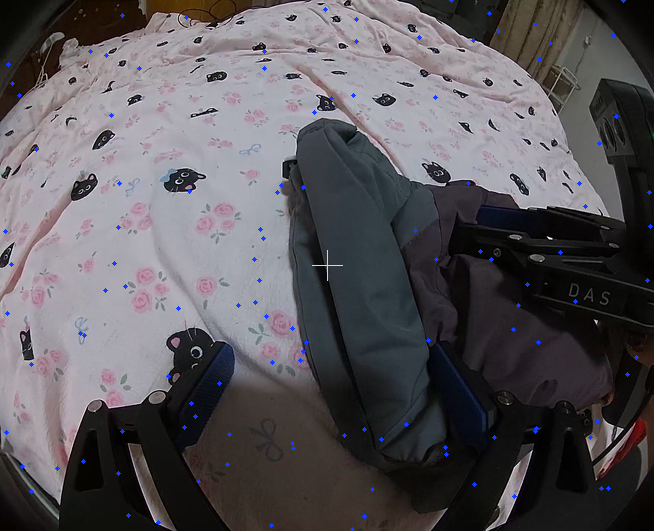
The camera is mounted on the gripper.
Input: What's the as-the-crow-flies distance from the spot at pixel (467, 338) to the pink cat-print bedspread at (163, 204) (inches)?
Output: 7.4 inches
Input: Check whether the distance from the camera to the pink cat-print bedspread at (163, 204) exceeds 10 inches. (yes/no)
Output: No
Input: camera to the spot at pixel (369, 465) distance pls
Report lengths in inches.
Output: 3.3 inches
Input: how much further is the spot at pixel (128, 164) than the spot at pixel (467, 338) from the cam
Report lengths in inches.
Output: 2.3 inches
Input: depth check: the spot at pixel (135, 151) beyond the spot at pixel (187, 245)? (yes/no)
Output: Yes
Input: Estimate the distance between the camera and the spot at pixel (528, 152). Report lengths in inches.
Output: 12.4 inches
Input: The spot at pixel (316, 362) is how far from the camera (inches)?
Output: 4.0 inches
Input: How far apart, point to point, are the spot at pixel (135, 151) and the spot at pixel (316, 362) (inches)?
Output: 9.6 inches
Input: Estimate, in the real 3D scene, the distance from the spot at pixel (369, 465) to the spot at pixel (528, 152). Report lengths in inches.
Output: 20.8 inches
